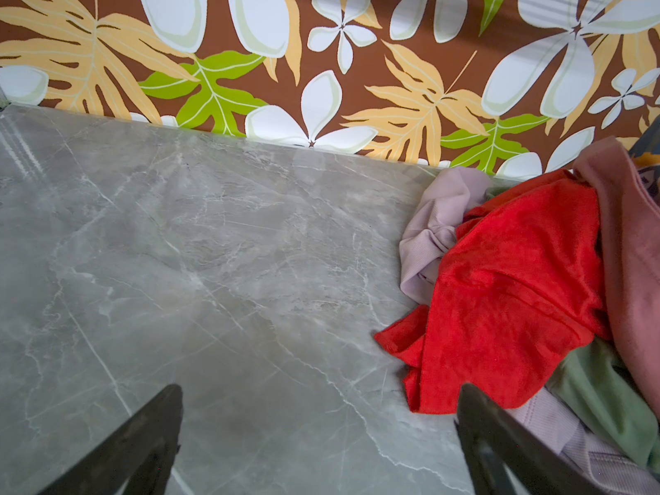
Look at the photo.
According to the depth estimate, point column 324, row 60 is 407 millimeters from the camera.
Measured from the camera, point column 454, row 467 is 225 millimeters away.
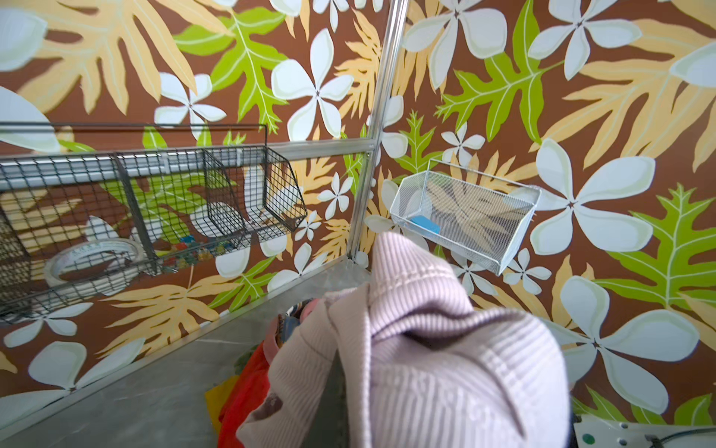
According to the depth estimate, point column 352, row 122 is 695 millimeters from the camera.
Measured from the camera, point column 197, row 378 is 503 millimeters away.
